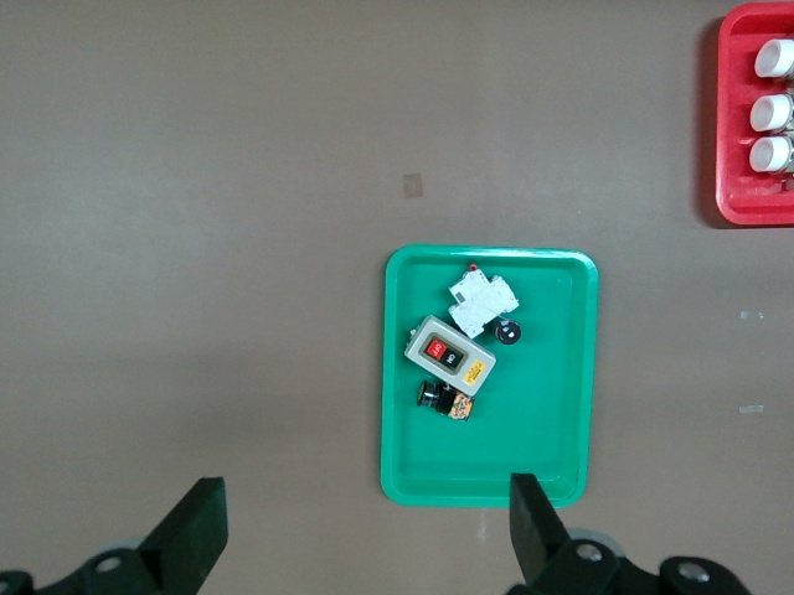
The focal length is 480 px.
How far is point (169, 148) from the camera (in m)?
0.60
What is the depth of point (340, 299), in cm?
61.6
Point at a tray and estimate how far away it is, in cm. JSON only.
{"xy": [527, 427], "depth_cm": 63.1}
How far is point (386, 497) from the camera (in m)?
0.64
